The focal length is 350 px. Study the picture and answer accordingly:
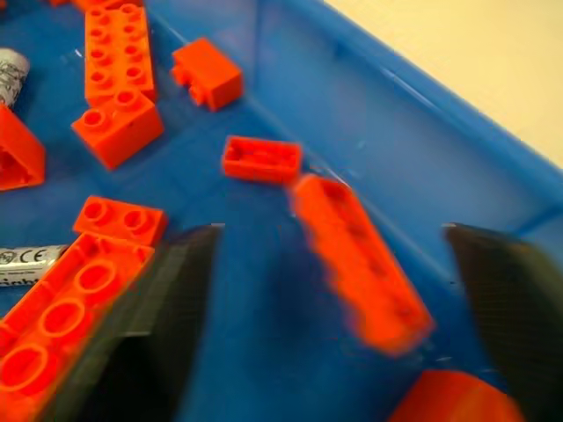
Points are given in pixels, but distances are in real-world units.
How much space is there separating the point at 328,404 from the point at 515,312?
0.067 m

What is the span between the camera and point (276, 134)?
168 millimetres

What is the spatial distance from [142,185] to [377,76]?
104mm

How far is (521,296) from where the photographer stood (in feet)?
0.223

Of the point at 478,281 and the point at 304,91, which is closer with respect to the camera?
the point at 478,281

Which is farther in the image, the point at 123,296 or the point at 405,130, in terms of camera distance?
the point at 405,130

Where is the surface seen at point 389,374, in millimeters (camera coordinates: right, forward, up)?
(38, 116, -55)

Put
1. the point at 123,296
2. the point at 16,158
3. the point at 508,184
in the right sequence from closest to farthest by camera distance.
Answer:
the point at 123,296
the point at 508,184
the point at 16,158

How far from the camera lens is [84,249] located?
4.80 inches

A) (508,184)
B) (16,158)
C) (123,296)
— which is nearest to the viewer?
(123,296)

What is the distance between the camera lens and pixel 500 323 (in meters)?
0.074

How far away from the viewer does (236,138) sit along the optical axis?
0.149 m

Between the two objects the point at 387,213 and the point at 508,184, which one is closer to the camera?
the point at 508,184

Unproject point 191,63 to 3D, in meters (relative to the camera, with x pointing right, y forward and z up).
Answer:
(-0.042, 0.168, 0.071)

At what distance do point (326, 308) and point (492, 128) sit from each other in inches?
3.08

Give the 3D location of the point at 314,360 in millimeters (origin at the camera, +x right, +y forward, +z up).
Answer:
(13, 118, -51)

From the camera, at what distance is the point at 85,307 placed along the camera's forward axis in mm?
108

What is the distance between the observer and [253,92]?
171mm

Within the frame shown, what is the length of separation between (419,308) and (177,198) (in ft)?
0.337

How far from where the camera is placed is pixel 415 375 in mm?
116

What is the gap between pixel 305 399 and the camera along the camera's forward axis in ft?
0.367

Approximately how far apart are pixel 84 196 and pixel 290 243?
0.090m

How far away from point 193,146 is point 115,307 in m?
0.111
